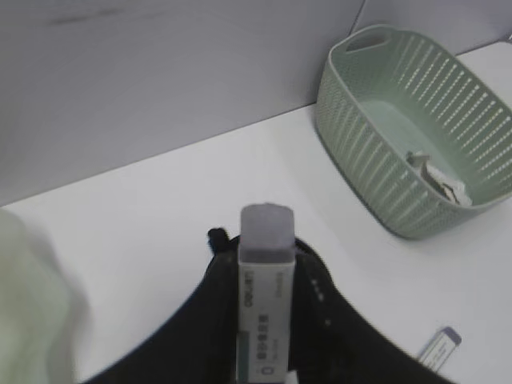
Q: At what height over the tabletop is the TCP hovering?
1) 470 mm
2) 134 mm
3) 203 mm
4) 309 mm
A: 3
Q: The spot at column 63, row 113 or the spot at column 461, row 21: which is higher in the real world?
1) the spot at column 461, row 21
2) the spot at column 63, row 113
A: 2
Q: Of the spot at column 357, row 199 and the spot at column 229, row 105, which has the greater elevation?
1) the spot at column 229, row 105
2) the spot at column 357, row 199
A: 1
